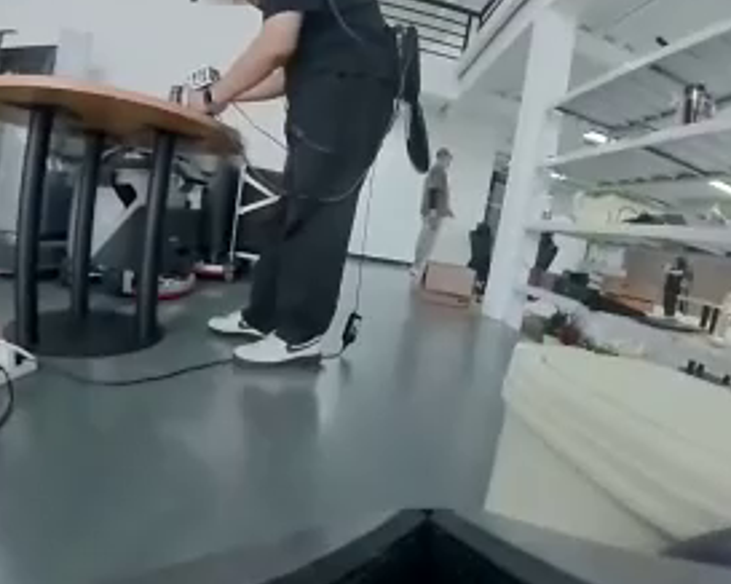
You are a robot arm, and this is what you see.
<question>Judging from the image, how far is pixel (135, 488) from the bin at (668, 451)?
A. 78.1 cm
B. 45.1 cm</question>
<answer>A</answer>
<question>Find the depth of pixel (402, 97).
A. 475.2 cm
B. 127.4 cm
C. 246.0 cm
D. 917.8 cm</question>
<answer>B</answer>
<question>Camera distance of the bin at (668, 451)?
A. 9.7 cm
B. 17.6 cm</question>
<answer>B</answer>
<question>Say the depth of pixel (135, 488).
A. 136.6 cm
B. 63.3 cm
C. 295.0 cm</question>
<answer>B</answer>
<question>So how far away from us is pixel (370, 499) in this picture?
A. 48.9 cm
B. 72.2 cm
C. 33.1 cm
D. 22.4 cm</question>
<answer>B</answer>
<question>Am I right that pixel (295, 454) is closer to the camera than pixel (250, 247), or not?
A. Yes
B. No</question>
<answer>A</answer>
